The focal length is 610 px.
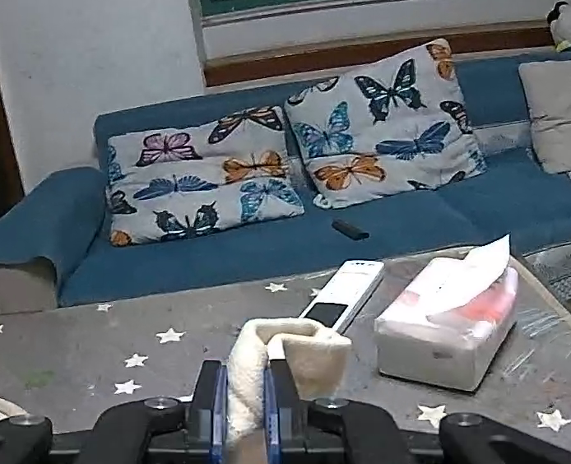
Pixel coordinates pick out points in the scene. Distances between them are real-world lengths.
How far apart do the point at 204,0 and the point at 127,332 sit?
8.048 feet

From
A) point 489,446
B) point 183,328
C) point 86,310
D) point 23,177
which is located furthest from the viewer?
point 23,177

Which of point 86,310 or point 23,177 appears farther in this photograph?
point 23,177

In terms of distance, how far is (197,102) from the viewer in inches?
83.19

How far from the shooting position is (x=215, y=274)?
1.541 m

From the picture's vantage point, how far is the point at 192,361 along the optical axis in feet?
1.823

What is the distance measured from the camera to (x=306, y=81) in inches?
85.22

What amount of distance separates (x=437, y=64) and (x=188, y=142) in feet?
2.961

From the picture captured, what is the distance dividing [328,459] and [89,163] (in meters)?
2.313

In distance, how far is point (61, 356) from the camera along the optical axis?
590mm

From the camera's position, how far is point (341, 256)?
1556 millimetres

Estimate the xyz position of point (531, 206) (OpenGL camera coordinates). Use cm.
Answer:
(72.3, 7.4, -169.8)

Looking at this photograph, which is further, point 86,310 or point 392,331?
point 86,310

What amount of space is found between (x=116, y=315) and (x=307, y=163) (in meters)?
1.426

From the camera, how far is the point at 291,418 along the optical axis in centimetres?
10.5

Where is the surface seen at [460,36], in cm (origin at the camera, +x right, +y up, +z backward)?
(73.8, 80.8, -239.4)

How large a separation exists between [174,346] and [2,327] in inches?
9.49

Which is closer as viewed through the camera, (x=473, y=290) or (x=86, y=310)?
(x=473, y=290)

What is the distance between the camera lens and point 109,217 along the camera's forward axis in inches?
78.23

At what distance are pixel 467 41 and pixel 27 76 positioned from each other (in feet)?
5.816

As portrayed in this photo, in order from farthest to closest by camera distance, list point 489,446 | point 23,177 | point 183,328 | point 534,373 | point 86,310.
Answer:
point 23,177, point 86,310, point 183,328, point 534,373, point 489,446

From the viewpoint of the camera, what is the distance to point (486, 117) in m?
2.119

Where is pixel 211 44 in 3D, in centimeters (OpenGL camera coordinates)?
(-31.9, 82.3, -258.2)
